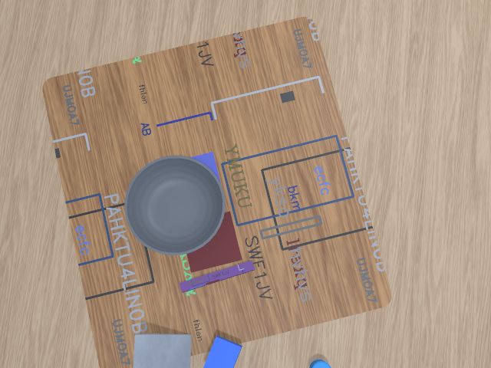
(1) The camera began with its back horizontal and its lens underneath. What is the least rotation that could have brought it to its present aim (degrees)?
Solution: 11 degrees
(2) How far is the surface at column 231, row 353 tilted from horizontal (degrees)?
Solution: 0 degrees
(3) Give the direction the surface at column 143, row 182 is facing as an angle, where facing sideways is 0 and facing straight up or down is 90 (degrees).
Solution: 40 degrees
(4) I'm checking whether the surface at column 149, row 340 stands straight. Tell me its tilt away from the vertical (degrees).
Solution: 29 degrees
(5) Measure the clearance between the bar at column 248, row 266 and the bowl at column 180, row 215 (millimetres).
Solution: 33 millimeters
